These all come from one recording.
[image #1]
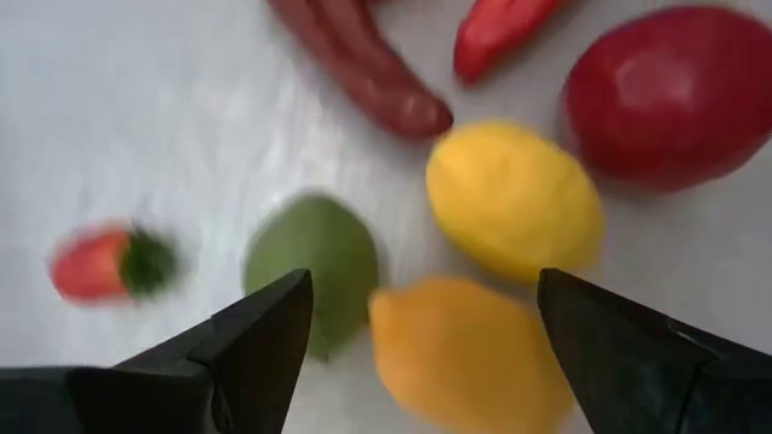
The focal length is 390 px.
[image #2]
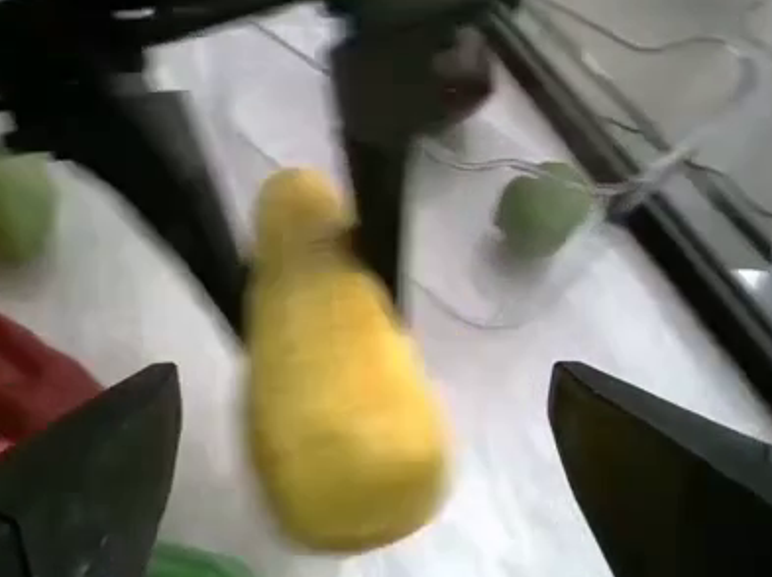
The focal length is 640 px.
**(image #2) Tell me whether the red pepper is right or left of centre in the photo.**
Left

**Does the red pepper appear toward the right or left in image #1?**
Right

